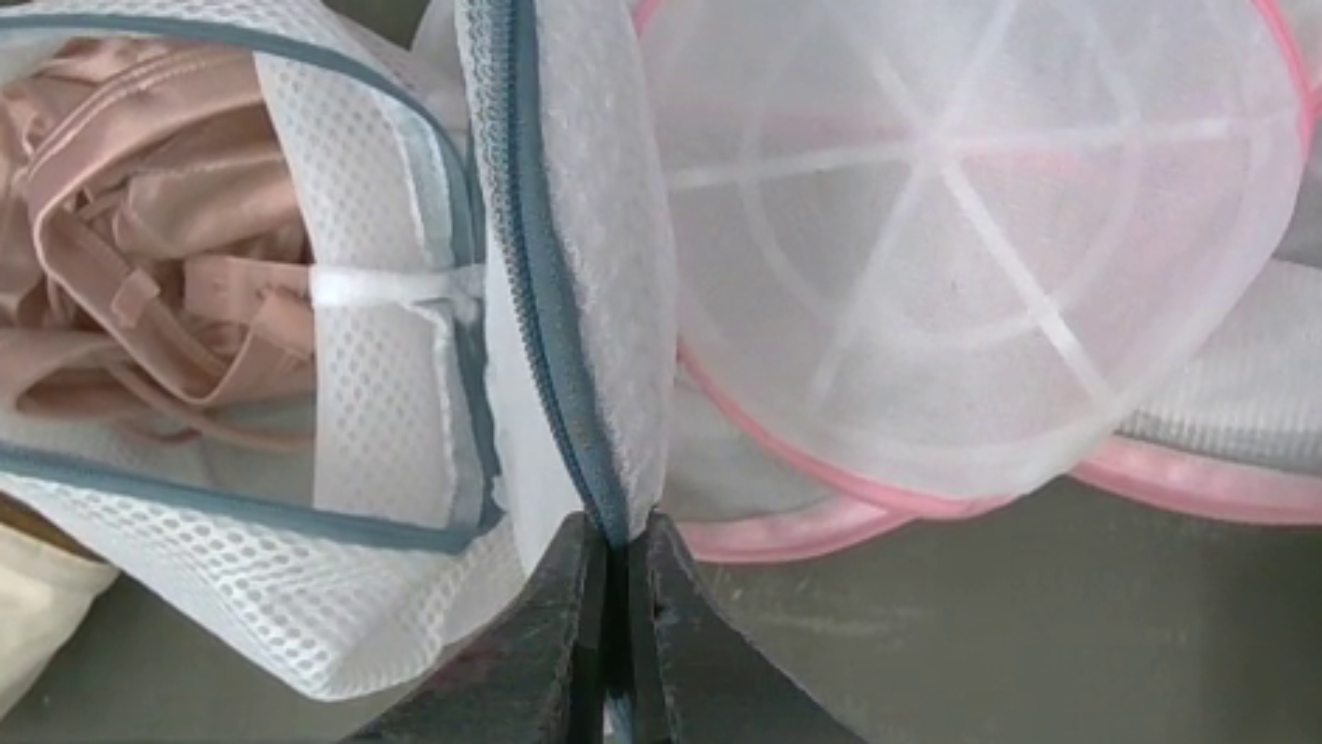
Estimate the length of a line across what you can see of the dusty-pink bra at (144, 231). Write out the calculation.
True size: about 9.8 cm
Edges: (144, 40), (144, 436)
Size in the image = 436 - 40 = 396 px
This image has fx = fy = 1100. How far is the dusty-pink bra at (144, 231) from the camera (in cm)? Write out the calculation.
Depth = focal length * true size / size in the image = 1100 * 9.8 / 396 = 27.2 cm
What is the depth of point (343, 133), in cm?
24.1
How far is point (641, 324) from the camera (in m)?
0.15
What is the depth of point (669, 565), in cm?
11.9
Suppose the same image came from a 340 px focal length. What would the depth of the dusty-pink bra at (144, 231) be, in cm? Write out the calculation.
Depth = focal length * true size / size in the image = 340 * 9.8 / 396 = 8.4 cm
